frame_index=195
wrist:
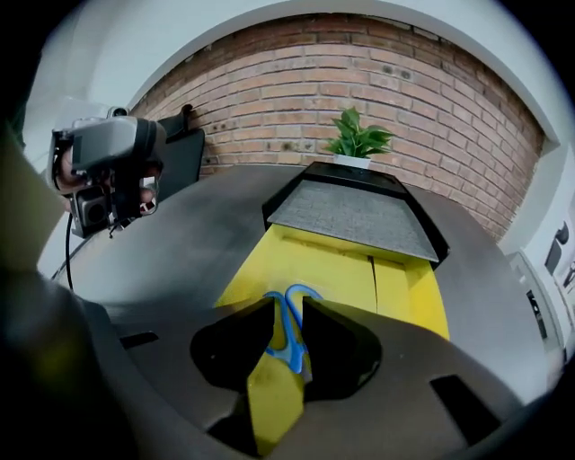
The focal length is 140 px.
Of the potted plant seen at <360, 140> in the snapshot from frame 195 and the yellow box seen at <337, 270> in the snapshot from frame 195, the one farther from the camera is the potted plant.
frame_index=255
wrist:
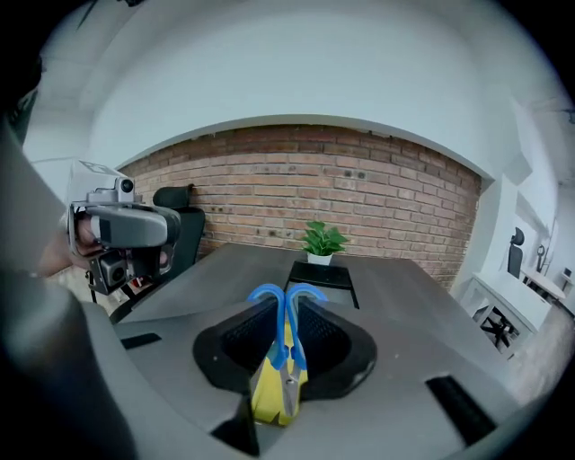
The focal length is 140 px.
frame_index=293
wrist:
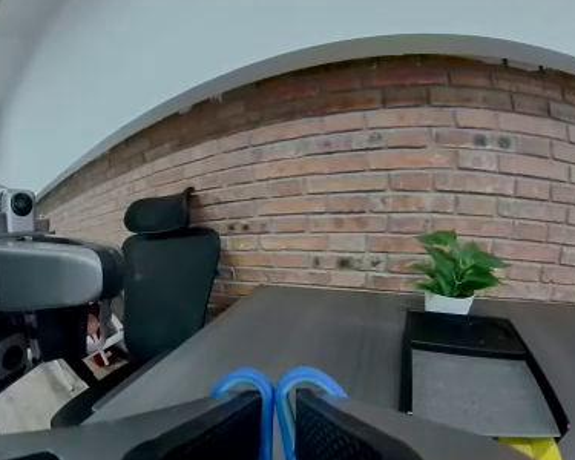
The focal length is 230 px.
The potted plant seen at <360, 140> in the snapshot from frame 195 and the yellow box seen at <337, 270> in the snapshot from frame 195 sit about three hundred twenty-four millimetres from each other.
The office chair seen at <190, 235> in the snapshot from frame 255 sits six hundred ninety-eight millimetres from the camera.
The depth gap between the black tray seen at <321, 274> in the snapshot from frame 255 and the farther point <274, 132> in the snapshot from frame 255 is one hundred eighty-three millimetres.
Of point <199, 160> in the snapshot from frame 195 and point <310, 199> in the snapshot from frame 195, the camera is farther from point <199, 160> in the snapshot from frame 195.
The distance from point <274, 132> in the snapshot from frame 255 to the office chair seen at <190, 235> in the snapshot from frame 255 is seven hundred thirty-nine millimetres.
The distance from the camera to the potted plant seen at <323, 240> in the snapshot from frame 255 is five hundred six millimetres.
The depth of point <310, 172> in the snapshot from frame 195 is two hundred forty-three millimetres.
